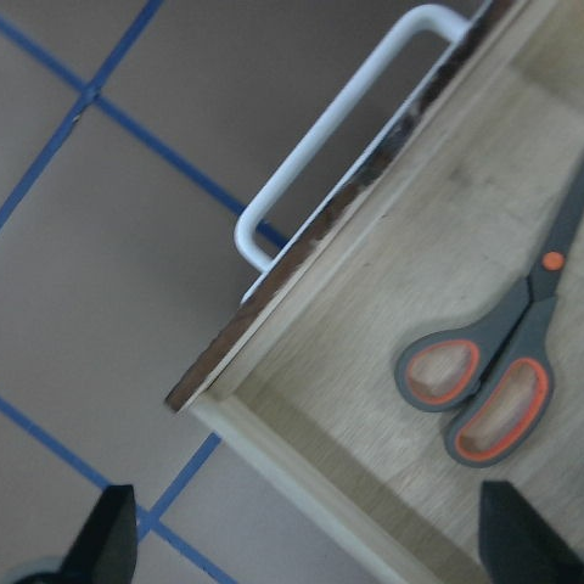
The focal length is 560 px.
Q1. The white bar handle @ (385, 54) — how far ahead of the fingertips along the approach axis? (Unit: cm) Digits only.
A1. 15.0

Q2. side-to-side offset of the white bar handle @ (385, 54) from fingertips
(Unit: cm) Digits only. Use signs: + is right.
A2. 5.3

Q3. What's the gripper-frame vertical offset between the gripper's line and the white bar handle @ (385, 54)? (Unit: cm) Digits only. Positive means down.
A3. -16.8

